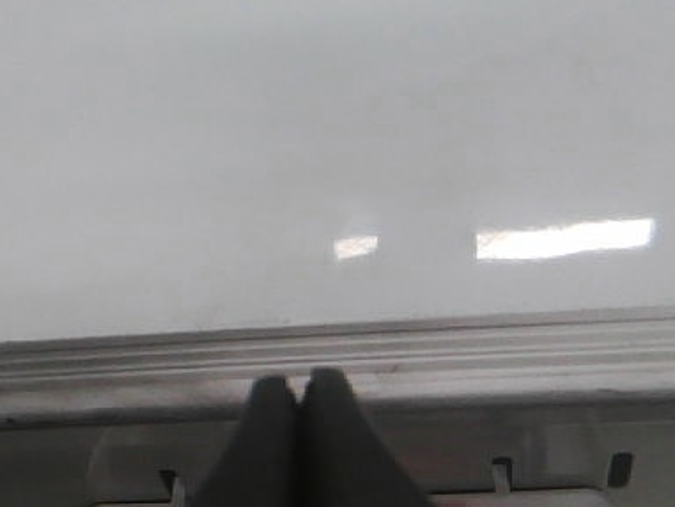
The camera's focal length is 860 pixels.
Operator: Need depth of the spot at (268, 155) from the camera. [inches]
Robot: 7.8 in
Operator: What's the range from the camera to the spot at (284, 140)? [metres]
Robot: 0.197 m
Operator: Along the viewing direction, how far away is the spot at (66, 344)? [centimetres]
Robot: 20.5 cm
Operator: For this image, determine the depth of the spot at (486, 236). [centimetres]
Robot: 19.5 cm
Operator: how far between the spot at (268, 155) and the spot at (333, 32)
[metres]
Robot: 0.031 m
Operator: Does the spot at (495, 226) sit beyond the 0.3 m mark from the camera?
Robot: No
